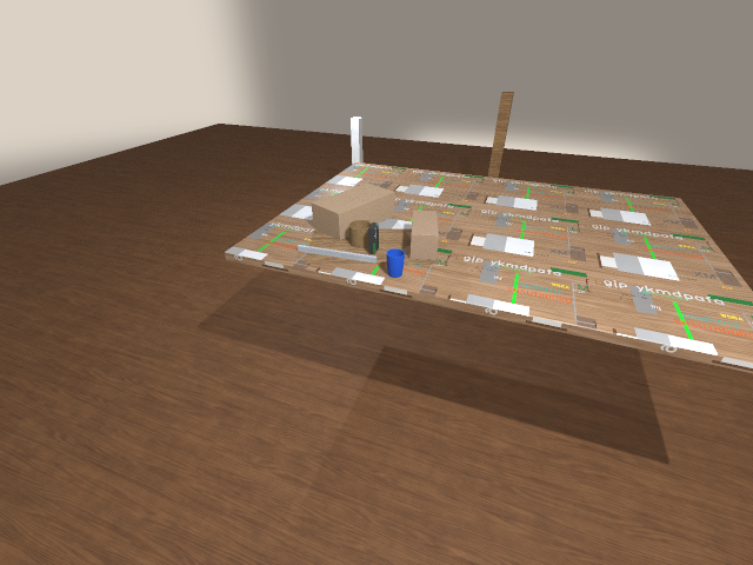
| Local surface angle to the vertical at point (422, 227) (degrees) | 90 degrees |
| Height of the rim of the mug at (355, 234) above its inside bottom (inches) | 2.1 inches |
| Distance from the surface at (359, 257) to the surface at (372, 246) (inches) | 2.1 inches |
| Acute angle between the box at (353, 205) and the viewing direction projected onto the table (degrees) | 43 degrees |
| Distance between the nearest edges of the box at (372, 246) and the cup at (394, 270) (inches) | 3.7 inches |
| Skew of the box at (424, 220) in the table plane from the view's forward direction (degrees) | 6 degrees |
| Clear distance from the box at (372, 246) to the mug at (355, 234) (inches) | 0.4 inches |
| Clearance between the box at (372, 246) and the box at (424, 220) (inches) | 3.8 inches |
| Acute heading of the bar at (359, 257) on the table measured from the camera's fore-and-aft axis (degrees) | 73 degrees |
